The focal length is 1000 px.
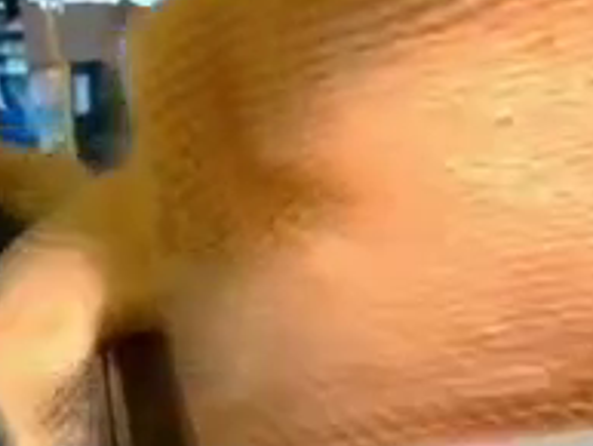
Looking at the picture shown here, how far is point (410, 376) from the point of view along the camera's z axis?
152 mm

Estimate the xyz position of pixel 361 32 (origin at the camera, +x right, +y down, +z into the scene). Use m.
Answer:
(0.007, -0.024, 0.134)

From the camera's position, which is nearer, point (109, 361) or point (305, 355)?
point (109, 361)

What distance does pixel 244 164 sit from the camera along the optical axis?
5.32 inches

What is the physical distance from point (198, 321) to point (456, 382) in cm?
4.2

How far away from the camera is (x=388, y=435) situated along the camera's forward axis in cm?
15.4

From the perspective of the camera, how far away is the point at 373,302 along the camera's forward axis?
14.7 centimetres

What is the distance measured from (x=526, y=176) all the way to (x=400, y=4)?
0.030 m

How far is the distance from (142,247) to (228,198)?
1.3 centimetres

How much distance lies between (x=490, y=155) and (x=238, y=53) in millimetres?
36

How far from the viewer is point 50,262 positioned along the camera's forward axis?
0.125m

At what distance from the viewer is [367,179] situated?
0.141 m

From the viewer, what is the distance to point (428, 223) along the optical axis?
0.146 m

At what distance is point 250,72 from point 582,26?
0.040m

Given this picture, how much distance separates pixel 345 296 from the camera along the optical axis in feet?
0.477

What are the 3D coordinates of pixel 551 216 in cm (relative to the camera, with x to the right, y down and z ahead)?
(3.4, 0.0, 14.8)

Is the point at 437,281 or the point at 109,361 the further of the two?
the point at 437,281

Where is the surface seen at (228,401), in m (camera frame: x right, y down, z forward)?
(-0.010, 0.026, 0.143)

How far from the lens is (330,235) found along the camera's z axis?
0.142 m

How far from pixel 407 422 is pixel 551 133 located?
4.6 cm
